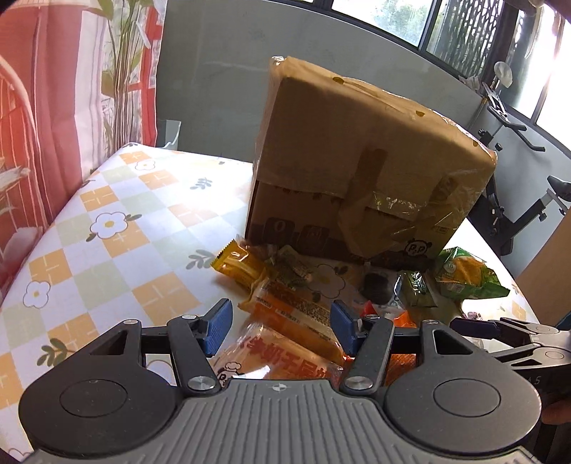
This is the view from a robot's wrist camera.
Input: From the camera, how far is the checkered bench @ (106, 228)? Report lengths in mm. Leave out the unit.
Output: 303
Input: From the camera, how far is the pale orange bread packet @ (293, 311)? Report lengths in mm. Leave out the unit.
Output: 252
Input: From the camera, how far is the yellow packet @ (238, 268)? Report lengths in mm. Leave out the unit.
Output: 292
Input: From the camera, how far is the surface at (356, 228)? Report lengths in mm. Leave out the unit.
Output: 299
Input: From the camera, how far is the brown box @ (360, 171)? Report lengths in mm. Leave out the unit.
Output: 271
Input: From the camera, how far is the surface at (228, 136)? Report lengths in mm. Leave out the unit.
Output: 1424
